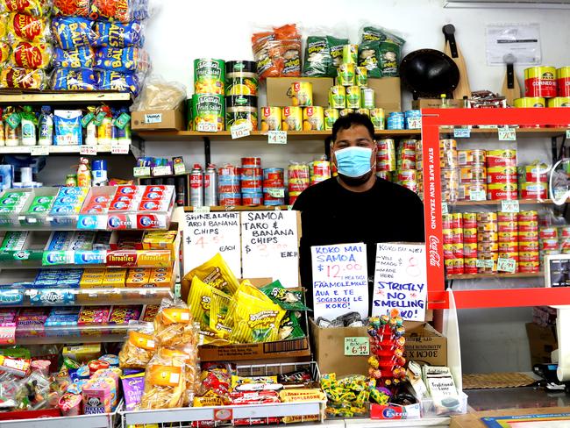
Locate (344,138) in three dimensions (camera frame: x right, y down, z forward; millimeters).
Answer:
(302, -387, 2988)

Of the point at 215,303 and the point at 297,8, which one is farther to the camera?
the point at 297,8

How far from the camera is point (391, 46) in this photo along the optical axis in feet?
15.6

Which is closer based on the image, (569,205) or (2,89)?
(569,205)

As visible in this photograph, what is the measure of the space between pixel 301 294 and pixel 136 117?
2.41m

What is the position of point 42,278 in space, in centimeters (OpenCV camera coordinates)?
(-89, 24, 215)

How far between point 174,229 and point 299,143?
260 centimetres

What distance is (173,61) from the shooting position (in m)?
4.80

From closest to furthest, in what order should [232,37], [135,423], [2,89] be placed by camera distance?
[135,423] → [2,89] → [232,37]

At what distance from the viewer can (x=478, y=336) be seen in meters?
3.70

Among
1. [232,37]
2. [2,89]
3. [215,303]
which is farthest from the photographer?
[232,37]

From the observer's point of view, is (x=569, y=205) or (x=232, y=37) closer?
(x=569, y=205)

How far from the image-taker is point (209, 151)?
4727 millimetres

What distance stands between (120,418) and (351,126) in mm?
1844

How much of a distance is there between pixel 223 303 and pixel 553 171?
1465 mm

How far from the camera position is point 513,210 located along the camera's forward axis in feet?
8.23

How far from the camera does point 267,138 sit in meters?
4.63

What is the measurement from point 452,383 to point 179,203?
287 cm

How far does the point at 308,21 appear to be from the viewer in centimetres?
490

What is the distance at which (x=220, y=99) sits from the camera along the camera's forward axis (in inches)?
170

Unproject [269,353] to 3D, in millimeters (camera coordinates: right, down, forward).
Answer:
(-51, 464, 1955)

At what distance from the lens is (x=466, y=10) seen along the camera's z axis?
5.05 meters

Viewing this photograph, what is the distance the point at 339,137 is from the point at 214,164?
1.81 meters
